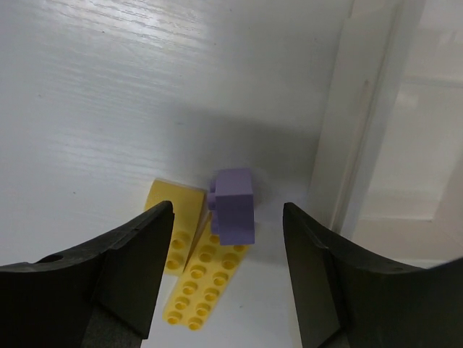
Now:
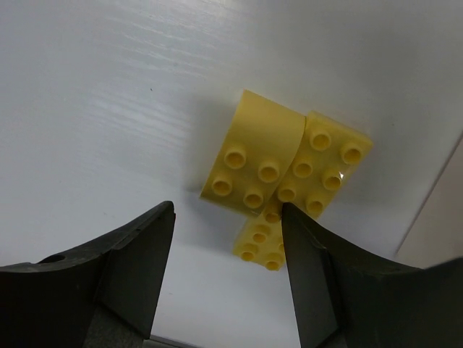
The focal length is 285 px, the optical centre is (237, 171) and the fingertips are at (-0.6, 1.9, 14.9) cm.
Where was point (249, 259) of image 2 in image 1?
[175, 322]
